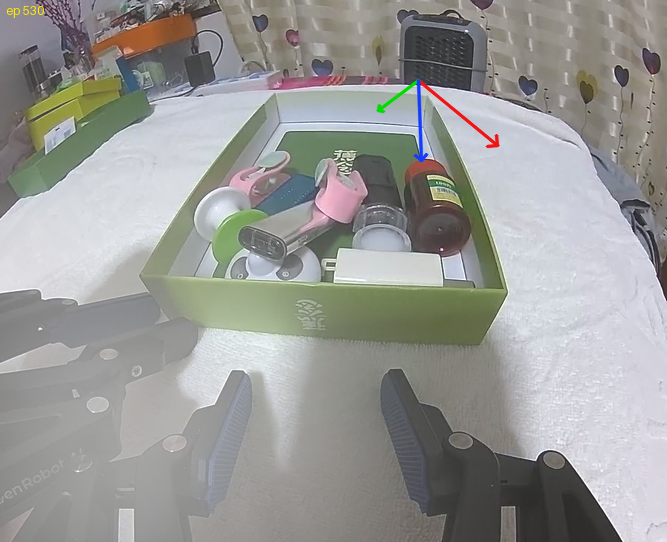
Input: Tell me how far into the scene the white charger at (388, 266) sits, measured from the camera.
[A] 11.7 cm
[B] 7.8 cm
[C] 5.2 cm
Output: A
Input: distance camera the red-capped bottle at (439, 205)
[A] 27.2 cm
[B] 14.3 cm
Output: B
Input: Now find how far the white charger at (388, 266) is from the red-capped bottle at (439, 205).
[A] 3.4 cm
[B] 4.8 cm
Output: B
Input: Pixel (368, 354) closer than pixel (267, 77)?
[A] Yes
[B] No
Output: A
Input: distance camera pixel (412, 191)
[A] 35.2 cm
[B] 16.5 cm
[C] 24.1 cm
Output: B
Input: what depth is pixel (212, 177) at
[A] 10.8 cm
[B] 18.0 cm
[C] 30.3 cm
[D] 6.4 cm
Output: B
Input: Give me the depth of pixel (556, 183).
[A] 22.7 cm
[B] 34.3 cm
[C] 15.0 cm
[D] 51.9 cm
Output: A
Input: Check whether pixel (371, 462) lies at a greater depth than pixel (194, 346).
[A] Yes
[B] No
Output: B
